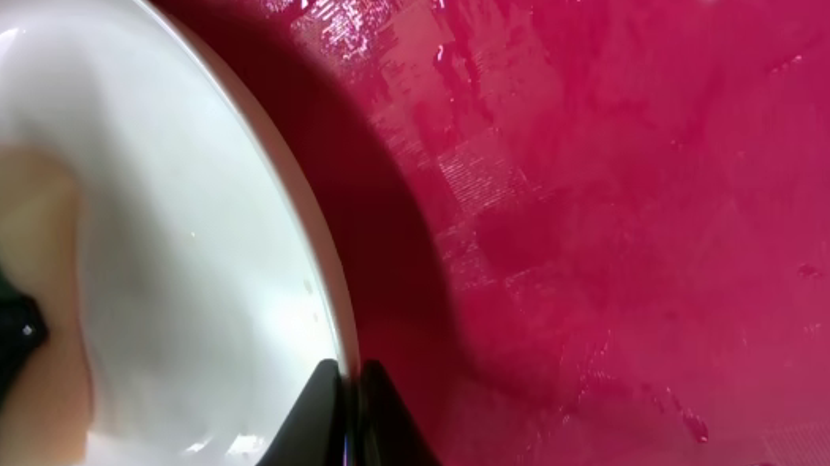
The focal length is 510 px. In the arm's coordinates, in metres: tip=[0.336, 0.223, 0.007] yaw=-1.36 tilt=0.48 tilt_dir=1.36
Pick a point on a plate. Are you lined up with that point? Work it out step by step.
Plate: at (15, 52)
Going straight down, the gripper lands at: (378, 344)
Offset right in the image ≈ -0.102 m
Offset up in the image ≈ 0.061 m
Image right, in the arm's axes = (cos(yaw), sin(yaw)) = (cos(-1.36), sin(-1.36)) = (0.209, -0.978)
Image up, in the arm's axes = (-sin(yaw), cos(yaw)) = (0.978, 0.209)
Move = offset right × image right + offset up × image up = -0.102 × (0.209, -0.978) + 0.061 × (0.978, 0.209) = (0.038, 0.113) m
Goal = tip + move = (0.336, 0.223) + (0.038, 0.113) = (0.374, 0.336) m
Distance to move = √(0.038² + 0.113²) = 0.119 m
Lined up (within 0.02 m)? 0.119 ≥ 0.02, so no
